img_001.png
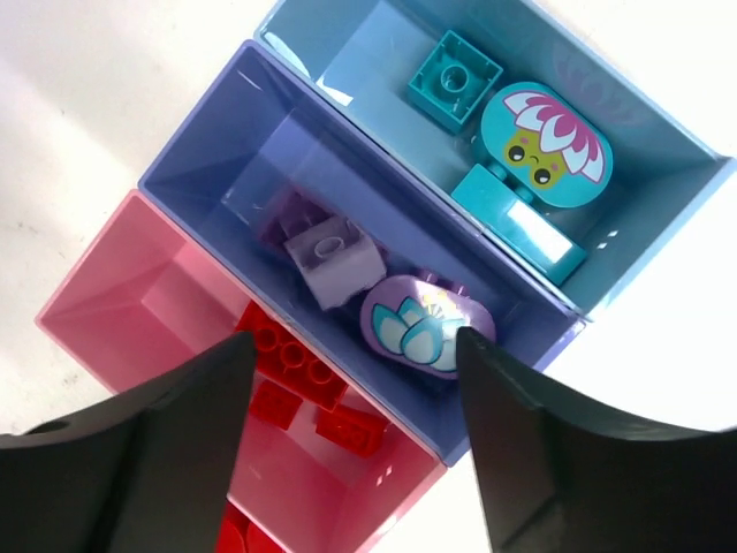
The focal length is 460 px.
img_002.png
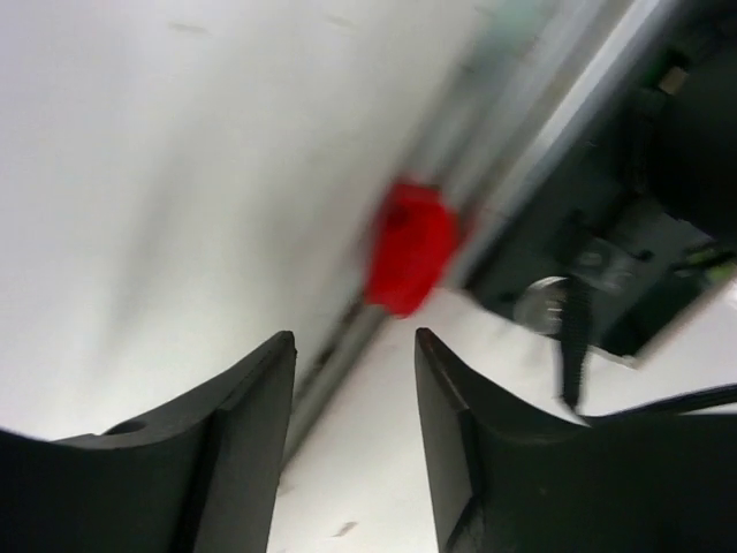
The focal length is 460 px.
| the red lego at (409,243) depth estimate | 0.170 m |
